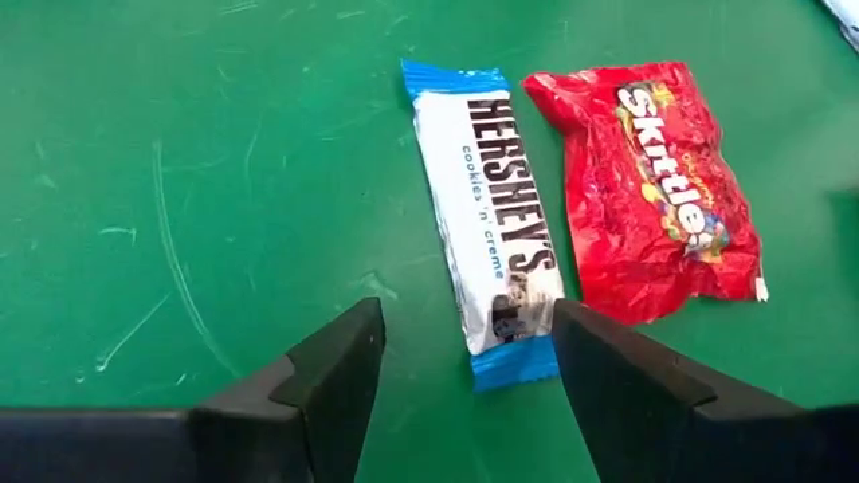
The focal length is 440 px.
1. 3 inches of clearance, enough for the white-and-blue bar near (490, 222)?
yes
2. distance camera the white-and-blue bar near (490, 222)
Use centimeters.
approximately 11.3 centimeters
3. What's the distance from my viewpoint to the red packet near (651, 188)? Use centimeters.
approximately 12.5 centimeters
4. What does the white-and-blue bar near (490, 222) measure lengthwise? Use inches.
approximately 3.5 inches
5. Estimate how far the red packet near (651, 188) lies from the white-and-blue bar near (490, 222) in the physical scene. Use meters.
approximately 0.051 meters
